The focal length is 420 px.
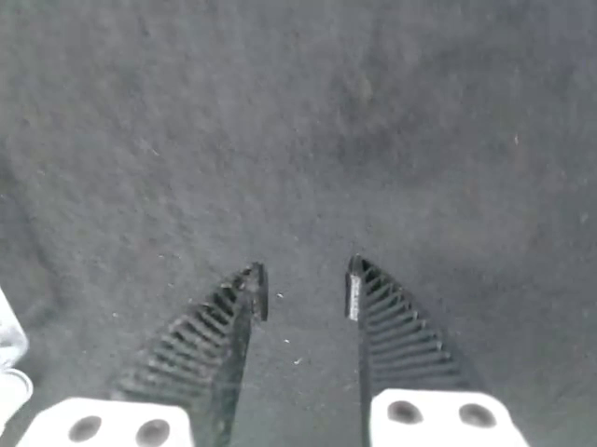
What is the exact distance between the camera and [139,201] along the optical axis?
155mm

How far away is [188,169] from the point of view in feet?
0.496

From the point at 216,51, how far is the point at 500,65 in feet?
0.304

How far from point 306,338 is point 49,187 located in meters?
0.114

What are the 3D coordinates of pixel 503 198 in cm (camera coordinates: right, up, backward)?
(7.6, 0.7, -15.4)

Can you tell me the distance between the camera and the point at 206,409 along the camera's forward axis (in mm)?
82

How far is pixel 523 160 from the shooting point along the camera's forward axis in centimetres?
14.9

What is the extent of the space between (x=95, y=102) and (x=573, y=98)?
162mm

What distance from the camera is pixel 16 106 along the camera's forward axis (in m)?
0.148

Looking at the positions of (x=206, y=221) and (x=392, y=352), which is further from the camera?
(x=206, y=221)

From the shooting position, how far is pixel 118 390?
8.2 centimetres

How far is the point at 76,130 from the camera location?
149 mm

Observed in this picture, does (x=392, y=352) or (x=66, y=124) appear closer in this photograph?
(x=392, y=352)

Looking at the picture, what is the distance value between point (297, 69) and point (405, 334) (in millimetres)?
90

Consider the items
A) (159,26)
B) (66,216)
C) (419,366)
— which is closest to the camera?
(419,366)

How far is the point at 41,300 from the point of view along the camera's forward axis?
0.555 ft

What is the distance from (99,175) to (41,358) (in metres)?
0.086

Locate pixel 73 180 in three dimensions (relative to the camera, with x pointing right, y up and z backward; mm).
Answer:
(-80, 14, -155)

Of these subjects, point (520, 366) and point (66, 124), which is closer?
point (66, 124)

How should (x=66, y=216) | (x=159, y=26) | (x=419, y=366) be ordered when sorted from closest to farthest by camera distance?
(x=419, y=366)
(x=159, y=26)
(x=66, y=216)

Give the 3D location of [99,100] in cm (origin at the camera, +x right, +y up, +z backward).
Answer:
(-6.7, 4.1, -14.6)

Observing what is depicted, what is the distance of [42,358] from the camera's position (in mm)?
178
